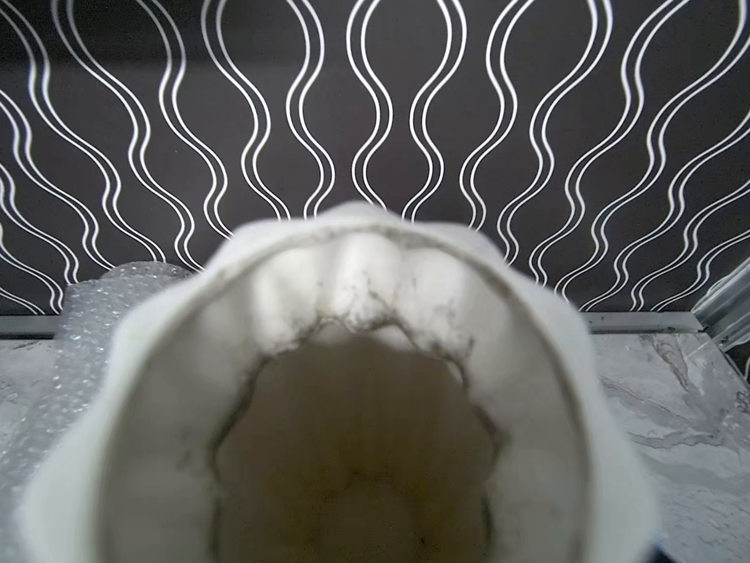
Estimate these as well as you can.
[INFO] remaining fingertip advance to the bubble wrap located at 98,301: 15cm
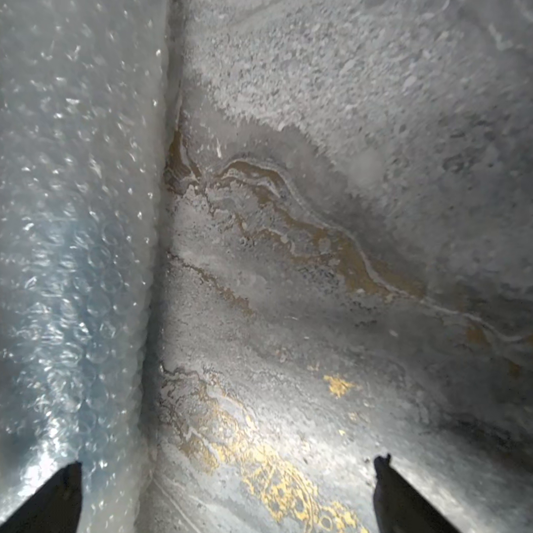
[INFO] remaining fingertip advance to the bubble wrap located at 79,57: 9cm
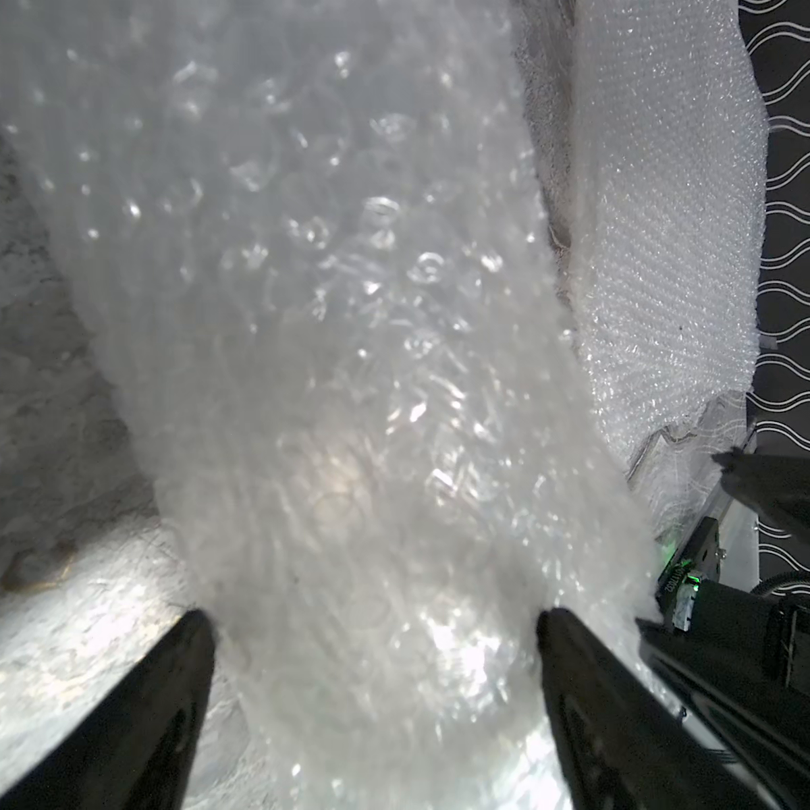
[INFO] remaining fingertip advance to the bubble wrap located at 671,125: 28cm
